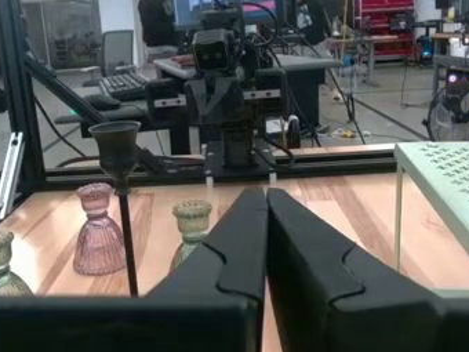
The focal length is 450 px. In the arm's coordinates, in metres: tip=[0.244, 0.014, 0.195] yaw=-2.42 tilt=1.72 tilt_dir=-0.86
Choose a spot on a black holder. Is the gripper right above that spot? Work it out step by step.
Black holder: pixel (113, 134)
Spot straight below the gripper: below the image
Offset right in the image ≈ -0.077 m
Offset up in the image ≈ 0.157 m
Image right, in the arm's axes = (cos(yaw), sin(yaw)) = (cos(-2.42), sin(-2.42)) = (-0.751, -0.661)
Image up, in the arm's axes = (-sin(yaw), cos(yaw)) = (0.661, -0.751)
Move = offset right × image right + offset up × image up = -0.077 × (-0.751, -0.661) + 0.157 × (0.661, -0.751) = (0.162, -0.067) m
Goal = tip + move = (0.244, 0.014) + (0.162, -0.067) = (0.406, -0.053) m
Distance to move = √(0.162² + (-0.067)²) = 0.175 m
Lined up (within 0.02 m)? 0.175 ≥ 0.02, so no
